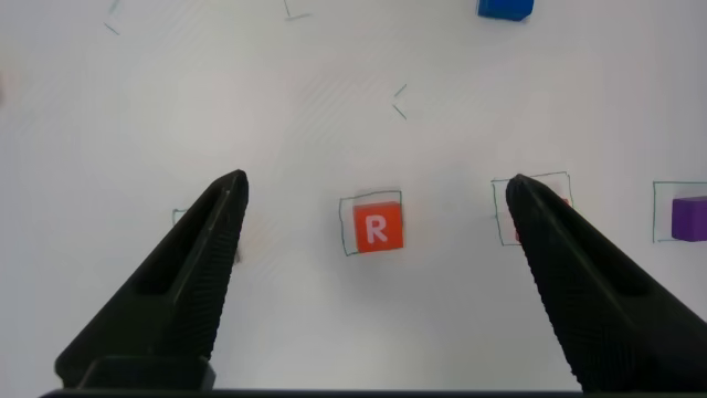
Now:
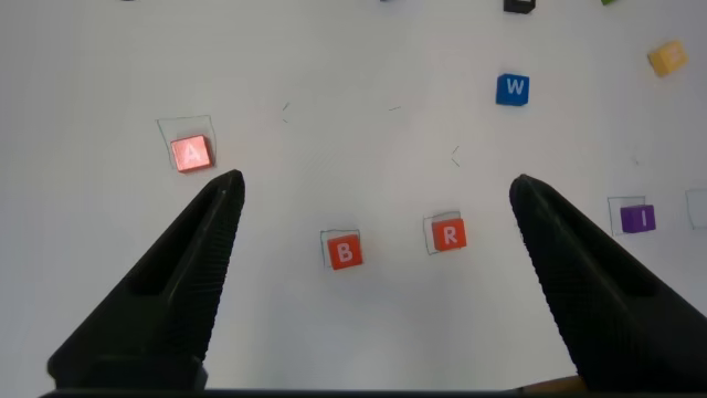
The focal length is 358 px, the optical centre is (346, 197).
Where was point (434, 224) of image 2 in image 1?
[355, 210]
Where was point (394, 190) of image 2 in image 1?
[295, 151]
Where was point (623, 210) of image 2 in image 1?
[678, 203]
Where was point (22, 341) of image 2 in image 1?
out of view
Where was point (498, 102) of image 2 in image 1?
[481, 13]
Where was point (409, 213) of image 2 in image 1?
[317, 190]
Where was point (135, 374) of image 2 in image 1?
on the gripper
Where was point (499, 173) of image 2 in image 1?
[474, 132]
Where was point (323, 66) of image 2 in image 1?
out of view
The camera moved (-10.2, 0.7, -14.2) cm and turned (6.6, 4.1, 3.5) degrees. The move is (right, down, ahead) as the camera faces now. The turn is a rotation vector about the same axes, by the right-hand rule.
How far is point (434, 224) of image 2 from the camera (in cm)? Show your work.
Match in image 1: (355, 210)
Lens distortion: small
With the camera's turn undone = (355, 210) rotated by (-6.6, -4.1, -3.5) degrees = (331, 252)
Disparity in x = 331 - 434 = -103 px
Pixels from centre = 331 - 346 = -15 px
Depth = (focal length * move right - pixels from centre * move ahead) / disparity = (358 * (-10.2) - (-15) * (-14.2)) / (-103) = (-3651.6 - 213) / (-103) = -3864.6 / (-103) = 37.5 cm
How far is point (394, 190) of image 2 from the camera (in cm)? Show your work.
Match in image 1: (295, 151)
Lens distortion: small
With the camera's turn undone = (295, 151) rotated by (-6.6, -4.1, -3.5) degrees = (268, 196)
Disparity in x = 268 - 394 = -126 px
Pixels from centre = 268 - 346 = -78 px
Depth = (focal length * move right - pixels from centre * move ahead) / disparity = (358 * (-10.2) - (-78) * (-14.2)) / (-126) = (-3651.6 - 1107.6) / (-126) = -4759.2 / (-126) = 37.8 cm
